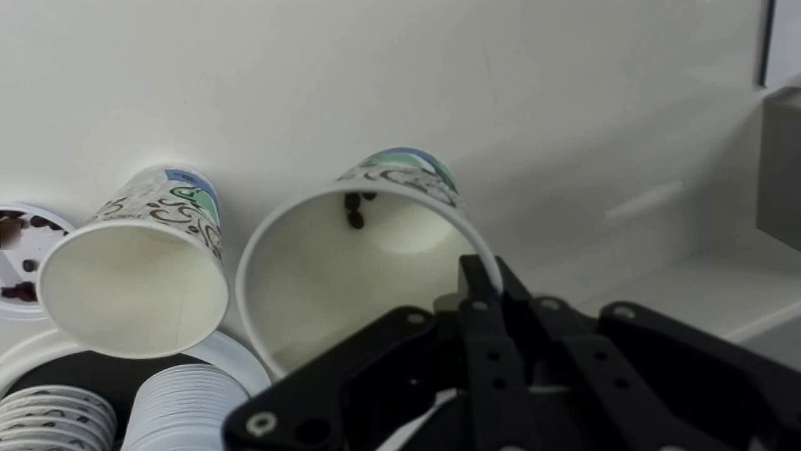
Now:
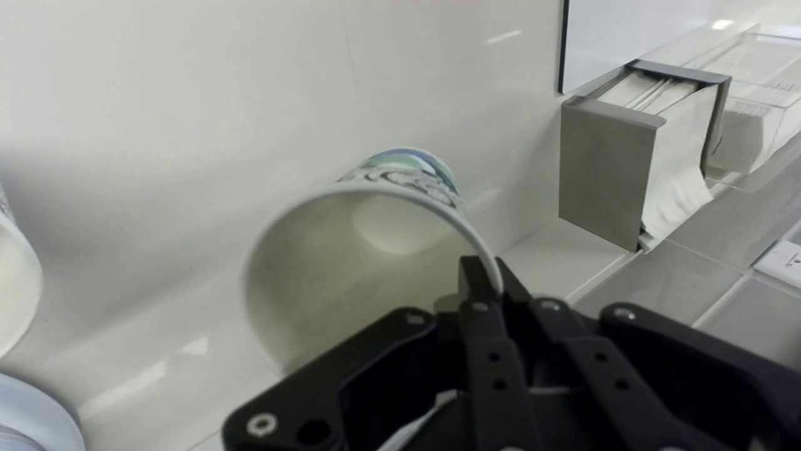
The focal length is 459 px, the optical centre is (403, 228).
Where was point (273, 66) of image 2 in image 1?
[414, 95]
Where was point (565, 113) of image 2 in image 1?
[768, 109]
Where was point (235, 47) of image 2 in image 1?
[381, 83]
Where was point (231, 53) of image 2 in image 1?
[378, 89]
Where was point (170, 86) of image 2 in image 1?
[329, 121]
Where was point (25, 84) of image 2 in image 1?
[231, 130]
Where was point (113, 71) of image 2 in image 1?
[288, 115]
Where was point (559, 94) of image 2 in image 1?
[761, 87]
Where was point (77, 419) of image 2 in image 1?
[268, 370]
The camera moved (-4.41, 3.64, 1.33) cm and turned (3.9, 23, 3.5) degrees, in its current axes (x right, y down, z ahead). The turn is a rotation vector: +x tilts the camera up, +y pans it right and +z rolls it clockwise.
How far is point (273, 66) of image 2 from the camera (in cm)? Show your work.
Same point in image 1: (414, 95)
Lens distortion: small
Without the rotation = (414, 95) rotated by (-3.9, -23, -3.5) degrees = (215, 125)
Disparity in y = 125 - 66 = 59 px
Pixels from centre = 125 - 228 = -103 px
Depth = (focal length * move down - pixels from centre * move ahead) / disparity = (459 * 3.64 - (-103) * 1.33) / 59 = (1670.76 - (-136.99)) / 59 = 1807.75 / 59 = 30.6 cm
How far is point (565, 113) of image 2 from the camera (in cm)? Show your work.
Same point in image 1: (768, 109)
Lens distortion: small
Without the rotation = (768, 109) rotated by (-3.9, -23, -3.5) degrees = (522, 148)
Disparity in x = 522 - 565 = -43 px
Pixels from centre = 522 - 403 = 119 px
Depth = (focal length * move right - pixels from centre * move ahead) / disparity = (459 * (-4.41) - 119 * 1.33) / (-43) = (-2024.19 - 158.27) / (-43) = -2182.46 / (-43) = 50.8 cm
